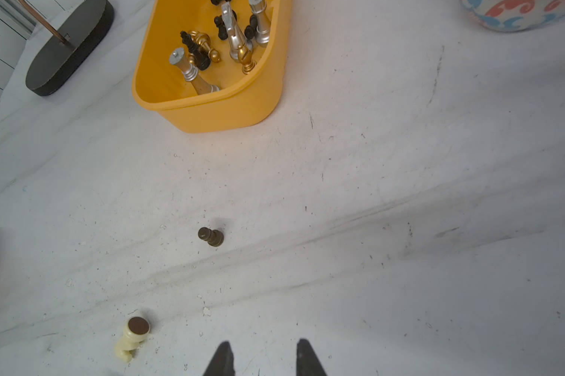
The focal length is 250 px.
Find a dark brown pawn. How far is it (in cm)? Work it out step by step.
Pixel: (211, 236)
Edges: (197, 234), (224, 240)
Size in the image = √((224 − 197)² + (240 − 234)²) = 28 px
Physical size ≈ 2.8 cm
Distance = focal length × physical size / size in the image = 250 × 2.8 / 28 = 25.0 cm
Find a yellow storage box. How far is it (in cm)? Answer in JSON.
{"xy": [224, 112], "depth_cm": 24.6}
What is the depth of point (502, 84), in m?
0.199
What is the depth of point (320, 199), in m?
0.227
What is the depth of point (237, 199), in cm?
25.9
